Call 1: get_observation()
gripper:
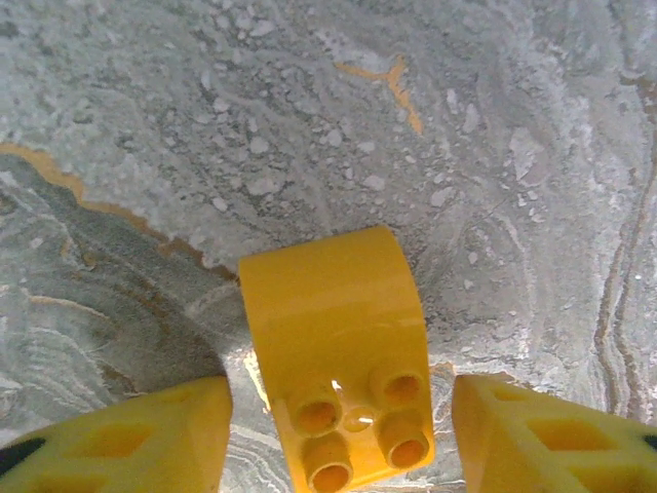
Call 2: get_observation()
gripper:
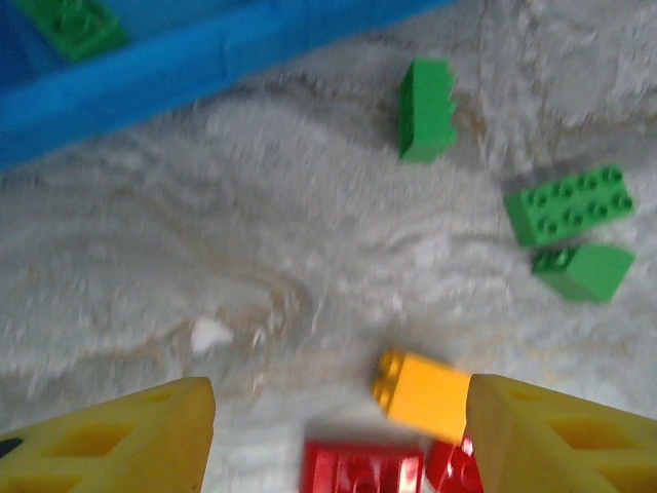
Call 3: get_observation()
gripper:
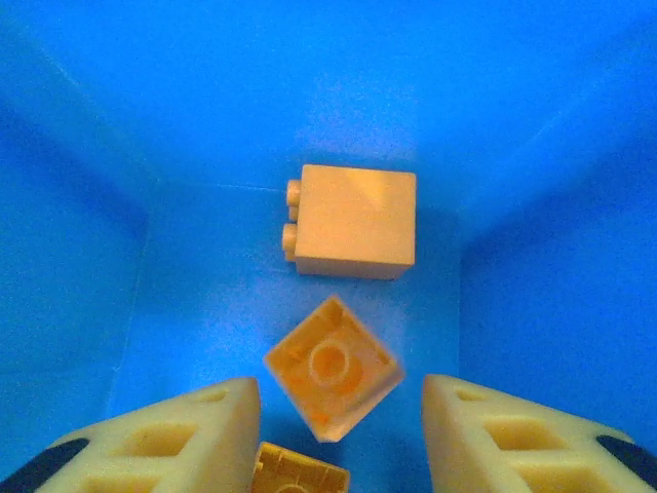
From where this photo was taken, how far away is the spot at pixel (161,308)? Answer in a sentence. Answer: It's about 149 mm away.
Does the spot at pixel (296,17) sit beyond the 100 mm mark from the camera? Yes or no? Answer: No
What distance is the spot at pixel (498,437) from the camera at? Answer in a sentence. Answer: That's 70 mm.
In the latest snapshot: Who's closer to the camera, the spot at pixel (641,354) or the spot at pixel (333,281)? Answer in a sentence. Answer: The spot at pixel (641,354) is in front.
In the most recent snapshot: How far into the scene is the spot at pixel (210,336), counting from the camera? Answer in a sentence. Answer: The camera is 148 mm from the spot at pixel (210,336).
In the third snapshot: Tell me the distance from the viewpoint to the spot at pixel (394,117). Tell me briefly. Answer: Somewhere near 112 mm.
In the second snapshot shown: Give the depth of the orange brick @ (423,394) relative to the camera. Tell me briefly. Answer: About 192 mm.
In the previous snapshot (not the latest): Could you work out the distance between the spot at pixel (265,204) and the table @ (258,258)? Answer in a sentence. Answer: They're about 30 mm apart.
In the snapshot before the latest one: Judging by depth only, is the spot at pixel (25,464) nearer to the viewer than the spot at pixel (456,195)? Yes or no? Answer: Yes
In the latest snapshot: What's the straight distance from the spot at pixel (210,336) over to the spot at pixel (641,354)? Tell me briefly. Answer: Roughly 127 mm in a straight line.
